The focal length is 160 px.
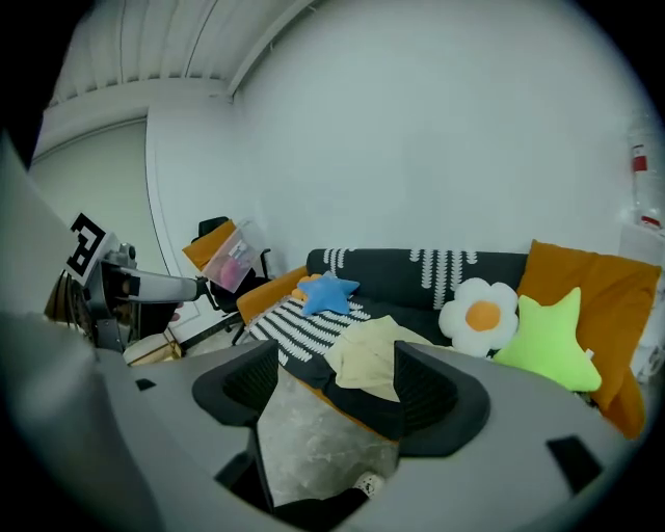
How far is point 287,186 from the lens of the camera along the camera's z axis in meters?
1.204

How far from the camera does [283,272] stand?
170.6 cm

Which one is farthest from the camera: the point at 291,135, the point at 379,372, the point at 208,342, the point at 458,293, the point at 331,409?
the point at 208,342

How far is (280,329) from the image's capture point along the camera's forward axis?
76.6 centimetres

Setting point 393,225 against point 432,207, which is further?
point 393,225

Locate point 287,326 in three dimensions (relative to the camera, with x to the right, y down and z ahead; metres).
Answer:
(-0.240, 0.325, 0.778)

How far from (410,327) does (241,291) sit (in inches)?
48.94

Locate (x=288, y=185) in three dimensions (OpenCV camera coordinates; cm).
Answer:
(-36.8, -65.5, 119.0)

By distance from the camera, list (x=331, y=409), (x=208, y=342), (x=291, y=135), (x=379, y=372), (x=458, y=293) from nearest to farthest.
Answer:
(x=379, y=372) → (x=458, y=293) → (x=331, y=409) → (x=291, y=135) → (x=208, y=342)

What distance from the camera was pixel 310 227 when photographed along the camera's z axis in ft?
3.929

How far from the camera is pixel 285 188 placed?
1226mm

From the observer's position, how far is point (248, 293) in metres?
0.914

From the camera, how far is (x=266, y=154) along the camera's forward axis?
4.021 ft

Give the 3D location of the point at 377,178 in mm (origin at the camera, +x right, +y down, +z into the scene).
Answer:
(235, -457, 750)

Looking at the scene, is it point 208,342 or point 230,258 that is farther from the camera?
point 208,342

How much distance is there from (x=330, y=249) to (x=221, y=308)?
3.074 feet

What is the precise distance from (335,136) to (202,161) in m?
1.396

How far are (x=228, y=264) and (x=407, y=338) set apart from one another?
1.239 meters

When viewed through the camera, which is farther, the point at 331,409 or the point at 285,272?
the point at 285,272

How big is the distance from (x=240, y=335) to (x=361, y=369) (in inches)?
46.57

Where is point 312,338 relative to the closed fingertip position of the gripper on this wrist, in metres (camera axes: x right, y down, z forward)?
(-0.087, 0.278, 0.562)

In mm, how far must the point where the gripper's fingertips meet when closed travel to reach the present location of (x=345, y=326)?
645

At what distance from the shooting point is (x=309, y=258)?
1230mm

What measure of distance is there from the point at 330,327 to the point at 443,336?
1.588ft

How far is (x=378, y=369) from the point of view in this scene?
45.2 cm

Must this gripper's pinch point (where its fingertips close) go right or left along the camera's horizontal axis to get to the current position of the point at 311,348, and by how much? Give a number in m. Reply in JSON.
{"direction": "left", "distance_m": 0.085}

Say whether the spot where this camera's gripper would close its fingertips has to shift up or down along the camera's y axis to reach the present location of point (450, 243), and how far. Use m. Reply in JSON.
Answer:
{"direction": "up", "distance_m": 0.153}
